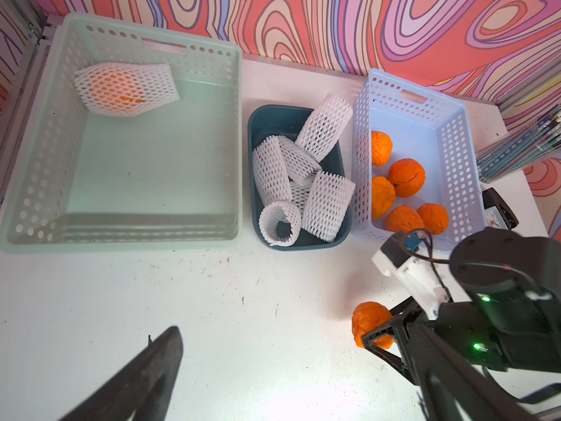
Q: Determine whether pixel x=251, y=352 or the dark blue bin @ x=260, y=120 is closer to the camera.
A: Pixel x=251, y=352.
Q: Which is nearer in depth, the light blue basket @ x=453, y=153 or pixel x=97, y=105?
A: Pixel x=97, y=105.
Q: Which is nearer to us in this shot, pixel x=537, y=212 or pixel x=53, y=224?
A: Pixel x=53, y=224.
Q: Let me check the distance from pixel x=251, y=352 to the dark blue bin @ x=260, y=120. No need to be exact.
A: 356 millimeters.
